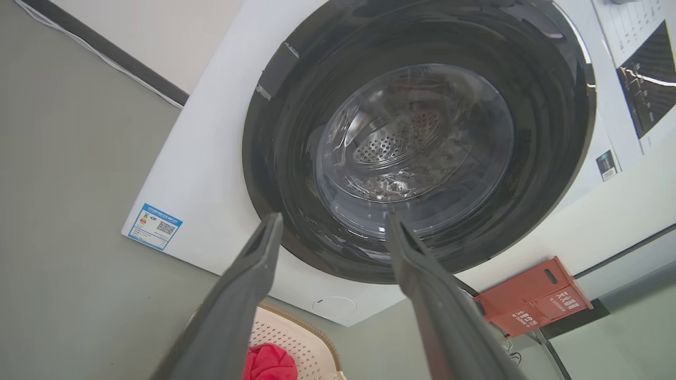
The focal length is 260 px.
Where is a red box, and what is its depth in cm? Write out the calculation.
Pixel: (538, 297)
Edge pixels: (493, 322), (574, 282)
Apparent span = √((574 - 493)² + (322 - 282)²) = 90 px
Real span ≈ 39.1 cm
Distance = focal length · real span / apparent span = 260 · 39.1 / 90 = 113.0 cm
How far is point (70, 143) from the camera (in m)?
0.559
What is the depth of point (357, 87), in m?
0.322
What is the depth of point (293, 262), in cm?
54.0
